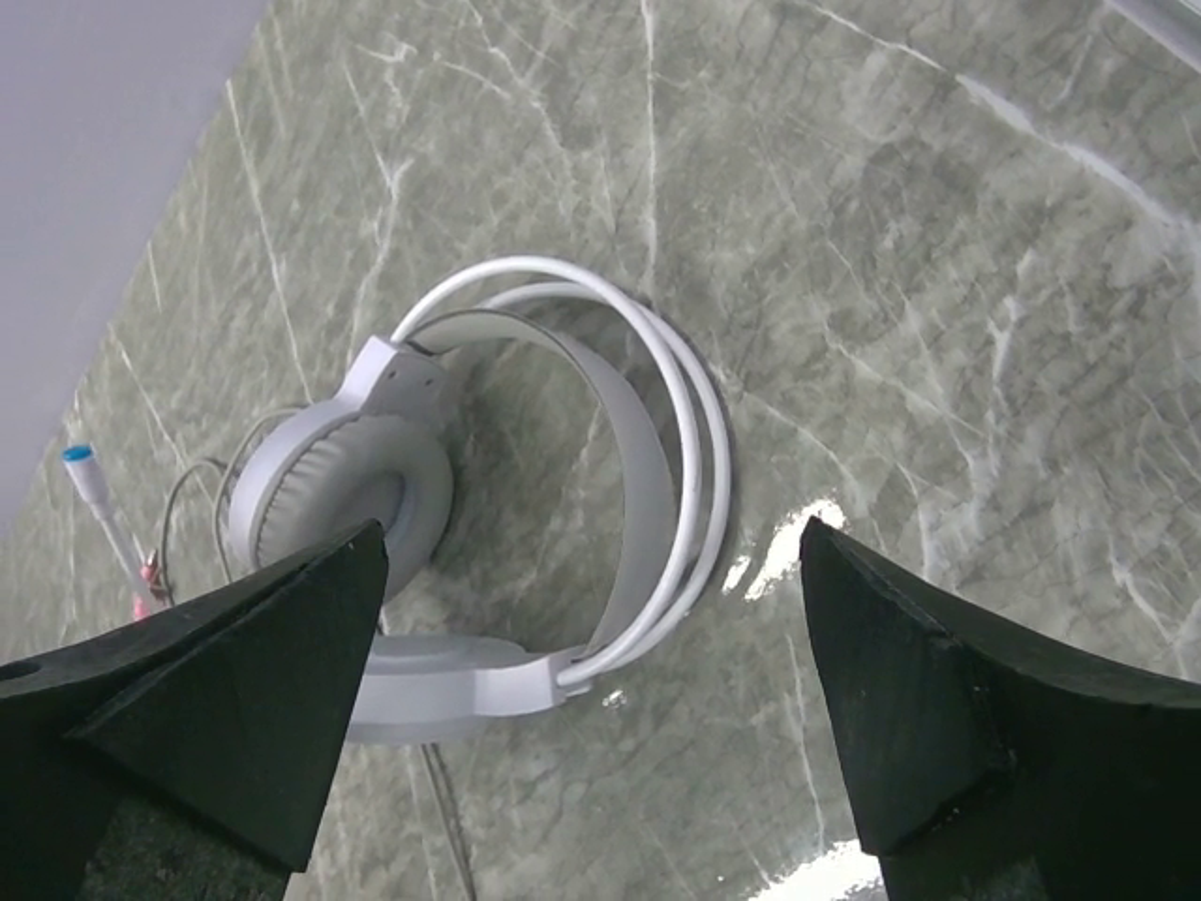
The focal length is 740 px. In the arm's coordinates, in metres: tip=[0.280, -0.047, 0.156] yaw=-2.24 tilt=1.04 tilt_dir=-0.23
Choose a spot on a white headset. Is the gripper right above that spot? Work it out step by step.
White headset: pixel (648, 451)
Spot straight below the gripper: (841, 503)
Error right in the image ≈ -0.075 m
Error up in the image ≈ 0.019 m
Image right, in the arm's axes = (cos(yaw), sin(yaw)) = (cos(-2.24), sin(-2.24)) = (-0.620, -0.784)
Image up, in the arm's axes = (-sin(yaw), cos(yaw)) = (0.784, -0.620)
Move = error right * image right + error up * image up = -0.075 * (-0.620, -0.784) + 0.019 * (0.784, -0.620) = (0.061, 0.047) m
Goal = tip + move = (0.280, -0.047) + (0.061, 0.047) = (0.341, 0.000) m
Distance to move = sqrt(0.061^2 + 0.047^2) = 0.077 m
Lined up (within 0.02 m)? 0.077 >= 0.02, so no
